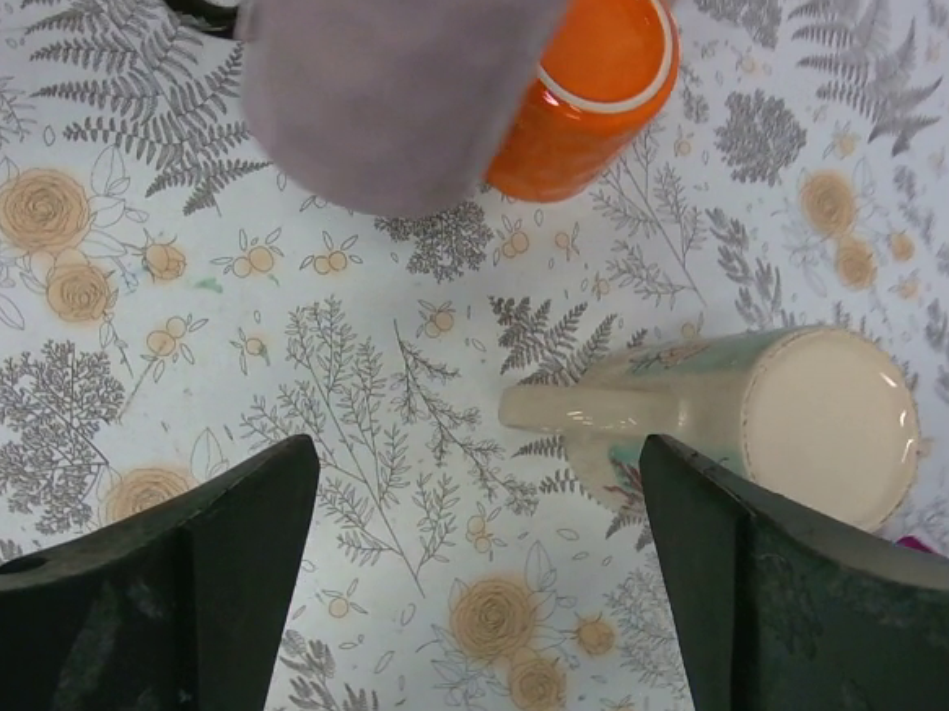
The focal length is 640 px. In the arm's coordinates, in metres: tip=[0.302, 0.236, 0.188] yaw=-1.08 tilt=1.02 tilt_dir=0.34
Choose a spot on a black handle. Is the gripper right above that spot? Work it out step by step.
Black handle: pixel (179, 2)
Going straight down, the gripper lands at: (399, 457)
Gap right in the picture: about -0.082 m
Gap up in the picture: about 0.141 m
Picture right, in the arm's axes = (cos(yaw), sin(yaw)) = (cos(-1.08), sin(-1.08)) = (0.471, -0.882)
Picture up, in the arm's axes = (-sin(yaw), cos(yaw)) = (0.882, 0.471)
Move = gap right * picture right + gap up * picture up = -0.082 * (0.471, -0.882) + 0.141 * (0.882, 0.471) = (0.086, 0.139) m
New position = tip + move = (0.302, 0.236) + (0.086, 0.139) = (0.388, 0.375) m
Length of the move = sqrt(0.086^2 + 0.139^2) = 0.163 m
Lined up (within 0.02 m)? 0.163 >= 0.02, so no
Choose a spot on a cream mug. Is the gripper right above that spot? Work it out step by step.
Cream mug: pixel (806, 412)
Going straight down, the gripper lands at: (399, 457)
Gap right in the picture: about 0.122 m
Gap up in the picture: about 0.013 m
Picture right, in the arm's axes = (cos(yaw), sin(yaw)) = (cos(-1.08), sin(-1.08)) = (0.471, -0.882)
Picture up, in the arm's axes = (-sin(yaw), cos(yaw)) = (0.882, 0.471)
Move = gap right * picture right + gap up * picture up = 0.122 * (0.471, -0.882) + 0.013 * (0.882, 0.471) = (0.069, -0.101) m
New position = tip + move = (0.302, 0.236) + (0.069, -0.101) = (0.371, 0.135) m
Length of the move = sqrt(0.069^2 + (-0.101)^2) = 0.122 m
Lined up (within 0.02 m)? 0.122 >= 0.02, so no
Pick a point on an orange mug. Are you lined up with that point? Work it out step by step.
Orange mug: pixel (607, 72)
Going straight down, the gripper lands at: (399, 457)
Gap right in the picture: about 0.077 m
Gap up in the picture: about 0.159 m
Picture right, in the arm's axes = (cos(yaw), sin(yaw)) = (cos(-1.08), sin(-1.08)) = (0.471, -0.882)
Picture up, in the arm's axes = (-sin(yaw), cos(yaw)) = (0.882, 0.471)
Move = gap right * picture right + gap up * picture up = 0.077 * (0.471, -0.882) + 0.159 * (0.882, 0.471) = (0.177, 0.007) m
New position = tip + move = (0.302, 0.236) + (0.177, 0.007) = (0.479, 0.243) m
Length of the move = sqrt(0.177^2 + 0.007^2) = 0.177 m
Lined up (within 0.02 m)? 0.177 >= 0.02, so no
